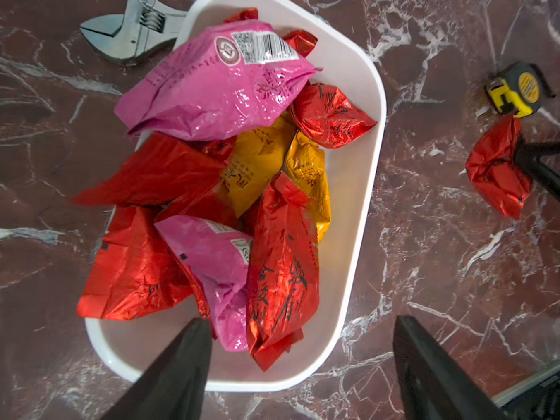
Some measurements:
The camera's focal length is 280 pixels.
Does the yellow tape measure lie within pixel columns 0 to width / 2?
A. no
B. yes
A.
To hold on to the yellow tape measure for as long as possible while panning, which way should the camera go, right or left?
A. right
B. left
A.
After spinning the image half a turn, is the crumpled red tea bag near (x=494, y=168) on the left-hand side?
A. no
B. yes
B.
